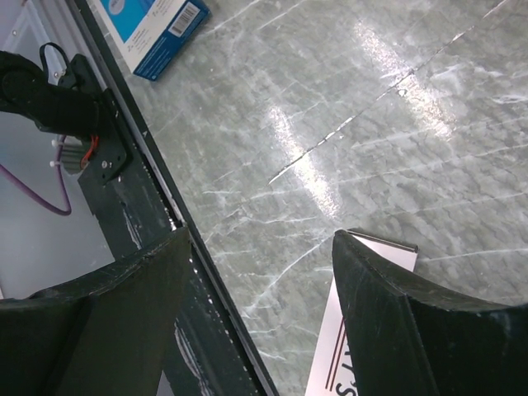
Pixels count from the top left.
Estimate the straight-line distance from the gripper tips to the box located at (149, 30). Roughly is fine.
The box located at (149, 30) is 327 millimetres away.
